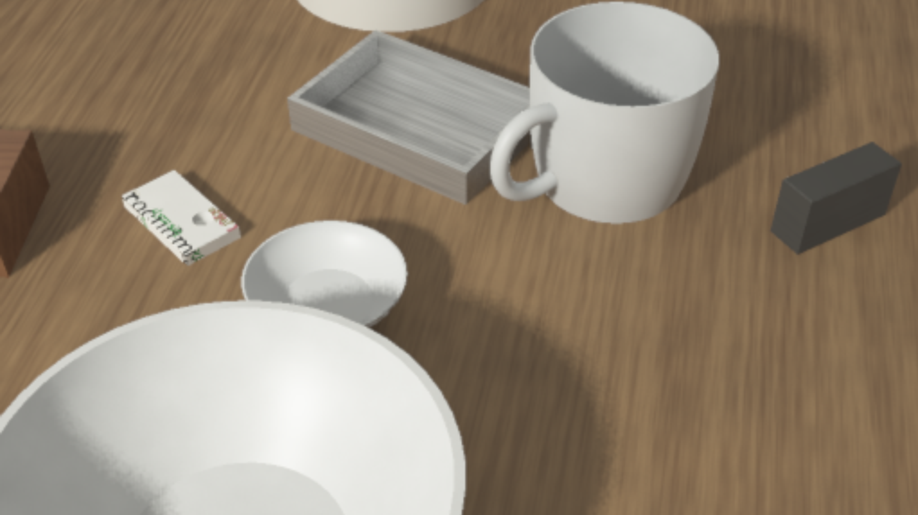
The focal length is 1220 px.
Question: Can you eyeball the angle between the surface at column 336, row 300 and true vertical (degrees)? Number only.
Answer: 90

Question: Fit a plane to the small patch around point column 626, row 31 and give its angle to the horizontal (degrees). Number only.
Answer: 89

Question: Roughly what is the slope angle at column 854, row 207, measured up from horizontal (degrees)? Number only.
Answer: 90

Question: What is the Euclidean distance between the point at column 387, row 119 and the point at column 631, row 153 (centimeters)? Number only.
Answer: 17

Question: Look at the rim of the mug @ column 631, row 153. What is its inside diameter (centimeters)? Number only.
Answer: 10

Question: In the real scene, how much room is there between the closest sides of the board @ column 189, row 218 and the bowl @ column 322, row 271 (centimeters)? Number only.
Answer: 4

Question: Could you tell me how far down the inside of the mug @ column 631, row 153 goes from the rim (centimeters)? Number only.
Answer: 8

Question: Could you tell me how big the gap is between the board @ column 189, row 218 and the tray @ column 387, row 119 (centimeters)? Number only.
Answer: 8

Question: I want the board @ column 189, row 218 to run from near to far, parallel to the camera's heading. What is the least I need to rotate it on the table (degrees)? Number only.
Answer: 41

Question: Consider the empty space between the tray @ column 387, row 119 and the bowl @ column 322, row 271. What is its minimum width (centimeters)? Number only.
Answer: 7

